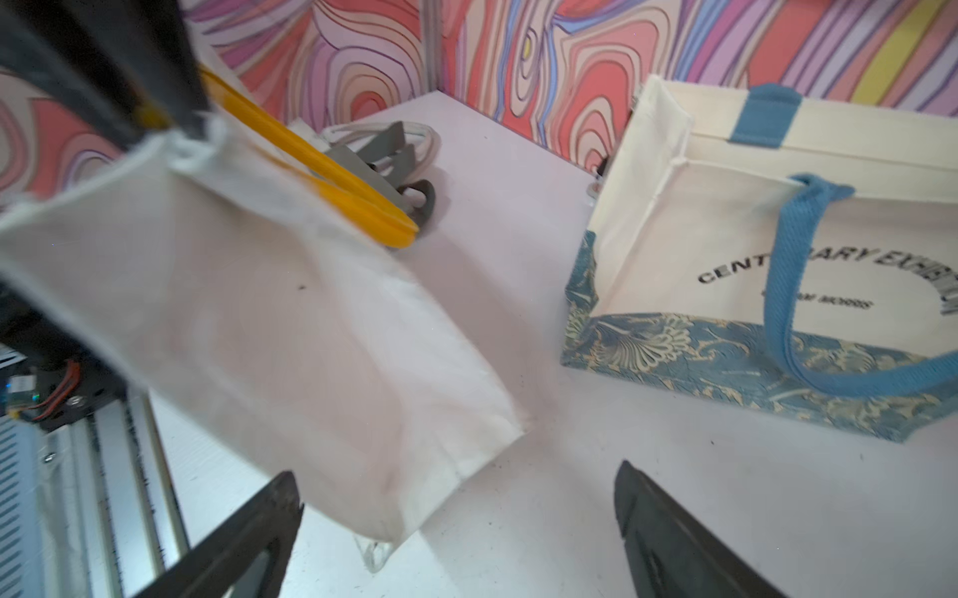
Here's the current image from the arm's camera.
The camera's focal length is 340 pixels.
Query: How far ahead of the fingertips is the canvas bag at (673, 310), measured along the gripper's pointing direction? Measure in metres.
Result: 0.211
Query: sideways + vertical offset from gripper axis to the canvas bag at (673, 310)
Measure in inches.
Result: 7.6 right, 2.3 down
